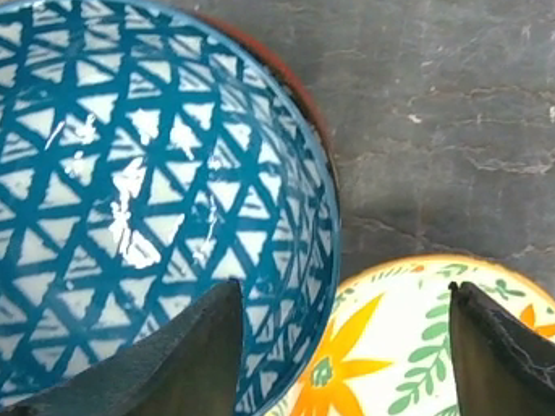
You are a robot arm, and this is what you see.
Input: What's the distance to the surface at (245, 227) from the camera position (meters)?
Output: Roughly 0.194 meters
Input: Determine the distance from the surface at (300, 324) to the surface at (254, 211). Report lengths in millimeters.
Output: Roughly 44 millimeters
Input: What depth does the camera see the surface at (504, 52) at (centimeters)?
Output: Roughly 25.1 centimeters
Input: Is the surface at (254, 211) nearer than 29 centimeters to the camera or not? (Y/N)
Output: Y
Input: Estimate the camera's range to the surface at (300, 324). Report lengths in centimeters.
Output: Roughly 16.0 centimeters
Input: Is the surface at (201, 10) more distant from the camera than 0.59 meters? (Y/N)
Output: N
